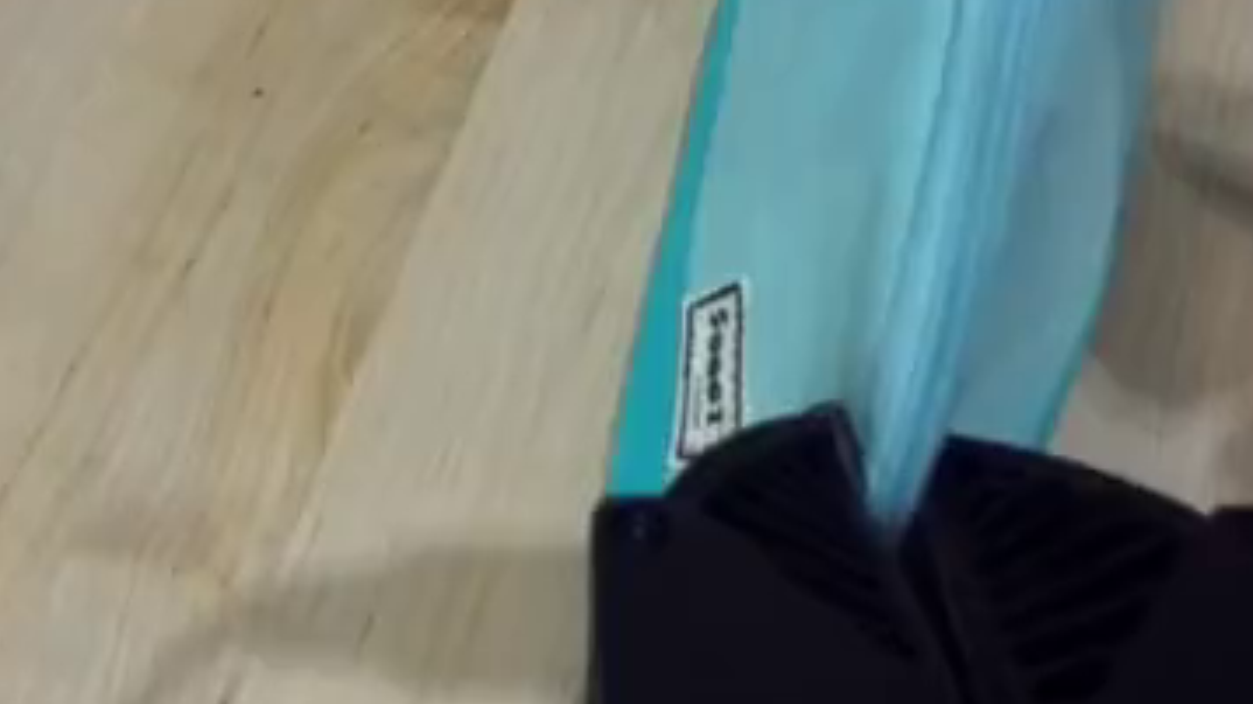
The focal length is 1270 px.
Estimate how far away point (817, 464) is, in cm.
16.9
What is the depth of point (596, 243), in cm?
29.2
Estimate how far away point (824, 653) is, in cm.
14.0
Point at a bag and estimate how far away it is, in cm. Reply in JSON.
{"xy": [883, 253], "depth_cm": 19.4}
